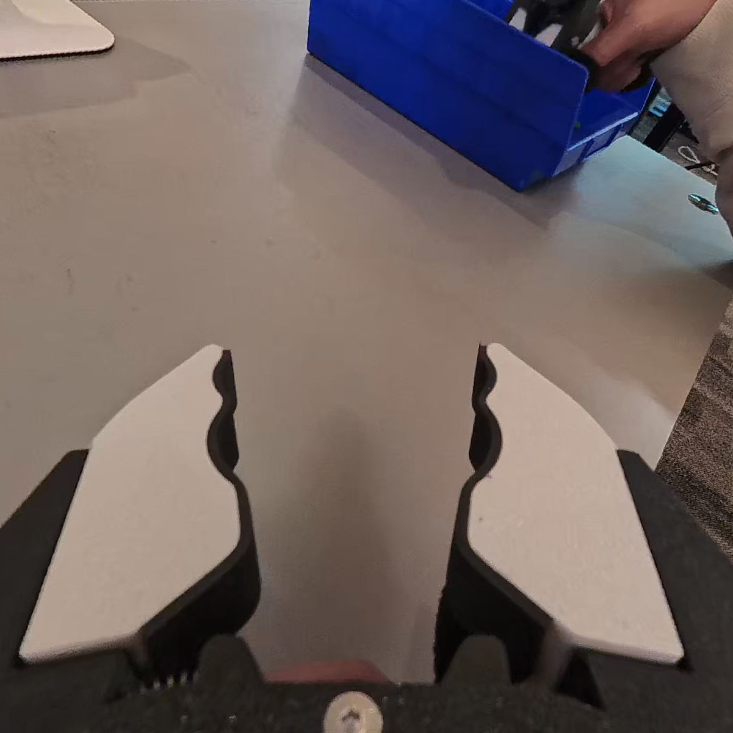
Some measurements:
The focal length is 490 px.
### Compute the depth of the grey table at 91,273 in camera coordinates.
Approximately 24.5 cm

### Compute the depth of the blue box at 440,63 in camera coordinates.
Approximately 41.7 cm

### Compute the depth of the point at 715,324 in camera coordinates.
Approximately 38.5 cm

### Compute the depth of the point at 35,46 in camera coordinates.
Approximately 35.9 cm

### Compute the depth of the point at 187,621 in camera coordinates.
Approximately 6.3 cm

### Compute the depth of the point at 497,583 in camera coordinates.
Approximately 6.6 cm

